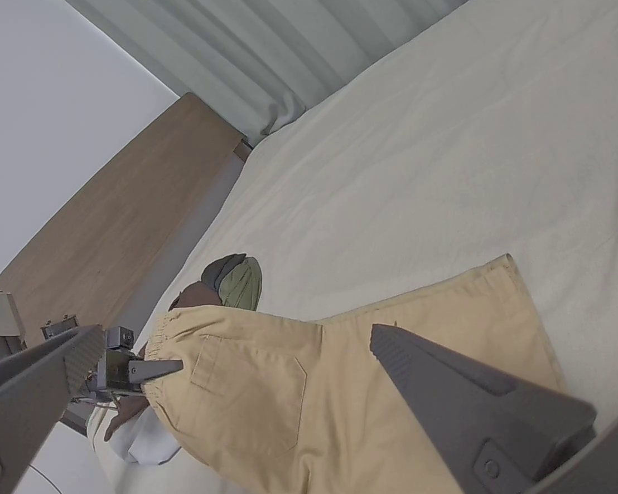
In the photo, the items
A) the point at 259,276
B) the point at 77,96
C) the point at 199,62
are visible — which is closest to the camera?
the point at 259,276

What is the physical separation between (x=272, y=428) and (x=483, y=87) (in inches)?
24.76

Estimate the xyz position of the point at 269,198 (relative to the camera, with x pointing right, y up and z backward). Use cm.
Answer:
(-11.8, 14.6, -87.4)

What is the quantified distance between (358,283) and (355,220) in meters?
0.14

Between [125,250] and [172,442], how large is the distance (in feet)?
2.40

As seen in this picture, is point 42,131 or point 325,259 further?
point 42,131

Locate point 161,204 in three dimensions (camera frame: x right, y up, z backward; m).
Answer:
(-0.587, 0.158, -1.052)

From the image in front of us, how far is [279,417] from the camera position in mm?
324

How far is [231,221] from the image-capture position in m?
0.97

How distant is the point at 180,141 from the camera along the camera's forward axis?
116.8 cm

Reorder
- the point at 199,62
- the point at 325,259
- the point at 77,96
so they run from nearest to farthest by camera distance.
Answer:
1. the point at 325,259
2. the point at 77,96
3. the point at 199,62

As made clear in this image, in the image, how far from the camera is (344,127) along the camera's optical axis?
0.83 meters

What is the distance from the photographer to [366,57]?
102.0 cm

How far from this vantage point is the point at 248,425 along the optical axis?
0.982 ft

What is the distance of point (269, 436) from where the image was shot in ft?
1.00

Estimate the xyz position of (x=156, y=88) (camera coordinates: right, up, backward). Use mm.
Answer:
(-764, 803, -1195)

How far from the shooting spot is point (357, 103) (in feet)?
2.85

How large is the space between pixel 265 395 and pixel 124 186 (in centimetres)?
99.0

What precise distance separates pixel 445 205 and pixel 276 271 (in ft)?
1.12

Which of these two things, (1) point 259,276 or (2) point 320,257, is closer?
(2) point 320,257

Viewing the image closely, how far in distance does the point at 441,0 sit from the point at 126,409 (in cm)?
147.7

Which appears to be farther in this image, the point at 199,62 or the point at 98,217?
the point at 199,62

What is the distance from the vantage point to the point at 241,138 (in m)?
1.42
